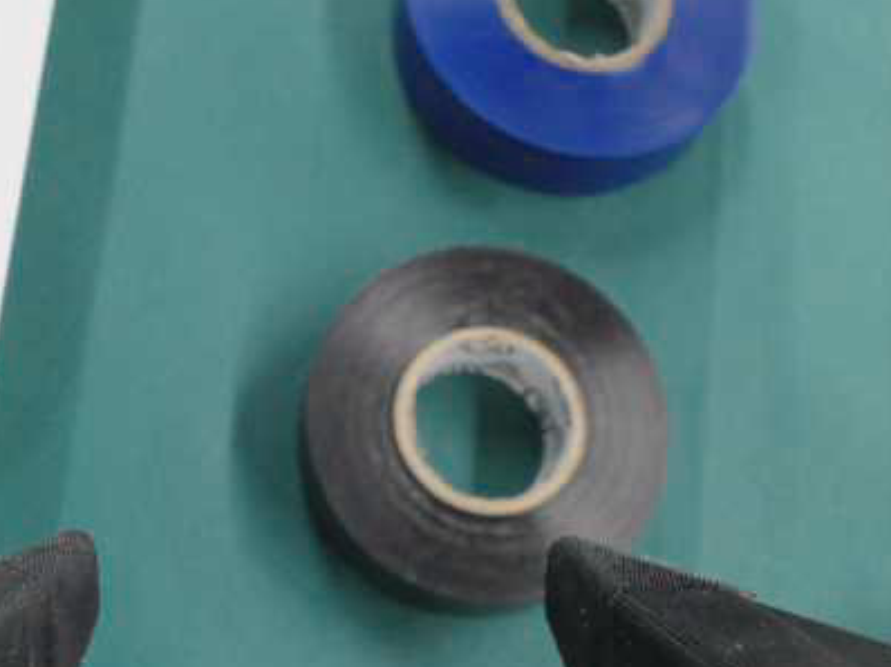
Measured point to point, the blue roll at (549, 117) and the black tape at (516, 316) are 0.045 m apart.
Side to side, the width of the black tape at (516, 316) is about 0.069 m.
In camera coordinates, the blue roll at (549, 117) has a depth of 0.288 m.
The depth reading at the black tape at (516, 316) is 0.275 m.
